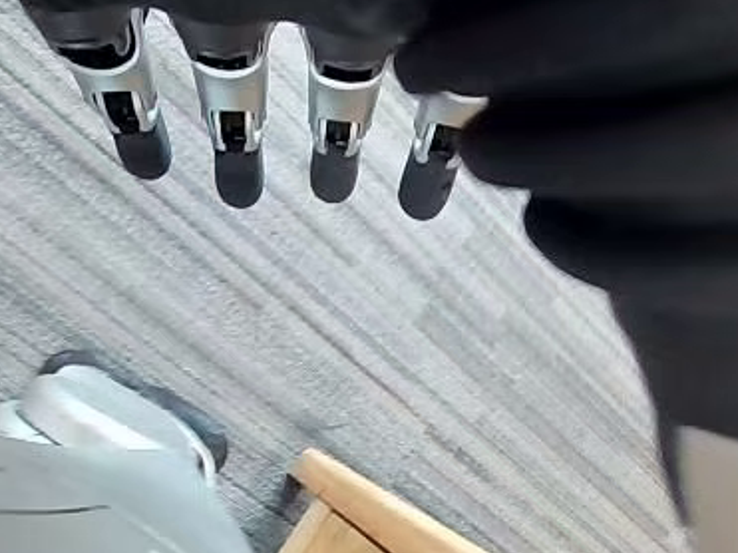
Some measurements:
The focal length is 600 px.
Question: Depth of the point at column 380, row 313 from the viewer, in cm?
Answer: I'd estimate 65.4 cm.

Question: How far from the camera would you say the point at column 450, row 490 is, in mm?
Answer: It's about 693 mm away.

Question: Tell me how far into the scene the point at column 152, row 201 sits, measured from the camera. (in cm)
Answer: Roughly 55.4 cm.

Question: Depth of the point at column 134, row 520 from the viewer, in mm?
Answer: Around 187 mm.

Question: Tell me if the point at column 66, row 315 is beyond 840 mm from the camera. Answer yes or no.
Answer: No.

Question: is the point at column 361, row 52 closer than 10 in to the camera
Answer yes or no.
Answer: Yes.

